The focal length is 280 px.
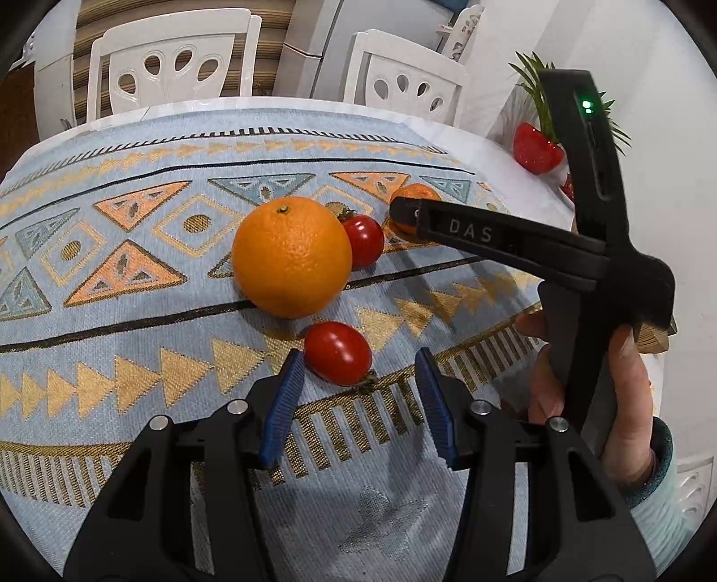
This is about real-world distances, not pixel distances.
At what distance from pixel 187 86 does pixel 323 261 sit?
1.845ft

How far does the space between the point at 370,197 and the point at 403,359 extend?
0.139 metres

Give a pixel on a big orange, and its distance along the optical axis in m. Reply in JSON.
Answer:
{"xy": [291, 257], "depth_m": 0.109}

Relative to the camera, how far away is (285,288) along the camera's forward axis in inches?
4.40

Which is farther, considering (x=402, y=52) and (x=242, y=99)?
(x=402, y=52)

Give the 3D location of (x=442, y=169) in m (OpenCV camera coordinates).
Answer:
(0.101, -0.141, 0.303)

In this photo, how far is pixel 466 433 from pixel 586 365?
8.4 centimetres

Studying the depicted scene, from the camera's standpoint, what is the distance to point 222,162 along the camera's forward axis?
0.633 feet

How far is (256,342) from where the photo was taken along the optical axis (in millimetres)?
127

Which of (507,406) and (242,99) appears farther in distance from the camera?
(242,99)

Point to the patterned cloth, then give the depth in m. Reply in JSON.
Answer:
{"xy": [135, 349], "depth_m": 0.100}

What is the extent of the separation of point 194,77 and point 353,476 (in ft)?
2.130

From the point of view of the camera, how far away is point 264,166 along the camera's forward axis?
20.6cm

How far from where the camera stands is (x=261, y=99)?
0.349 m

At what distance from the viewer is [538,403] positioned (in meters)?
0.124

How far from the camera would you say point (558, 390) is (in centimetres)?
11.3

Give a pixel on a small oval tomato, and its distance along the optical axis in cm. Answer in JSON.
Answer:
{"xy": [338, 353], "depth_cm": 11.7}

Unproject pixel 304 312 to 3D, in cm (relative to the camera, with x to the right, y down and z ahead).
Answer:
(-2.4, 1.2, 12.5)

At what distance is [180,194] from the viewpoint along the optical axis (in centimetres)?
16.1

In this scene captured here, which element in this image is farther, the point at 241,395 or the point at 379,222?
the point at 379,222
